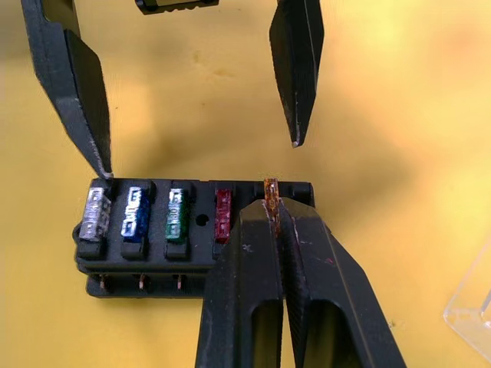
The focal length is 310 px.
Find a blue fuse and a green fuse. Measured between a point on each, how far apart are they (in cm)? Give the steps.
Blue fuse: pixel (135, 224), depth ≈ 11.8 cm
Green fuse: pixel (176, 228), depth ≈ 11.7 cm
Offset in the image plane ≈ 1.6 cm
Depth offset = 11.8 − 11.7 = 0.1 cm
Total distance = √(offset in the image plane² + depth offset²) = √(1.6² + 0.1²) = 1.6 cm
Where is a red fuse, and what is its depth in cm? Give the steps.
Pixel: (224, 195)
Opposite edges: (222, 243), (224, 189)
Span in the image = √((224 − 222)² + (243 − 189)²) = 54 px
Physical span ≈ 2.2 cm
Depth = focal length × physical span ÷ span in the image = 310 × 2.2 ÷ 54 = 12.6 cm
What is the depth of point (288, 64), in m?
0.123
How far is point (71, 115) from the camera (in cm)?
11.2
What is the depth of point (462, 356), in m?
0.127
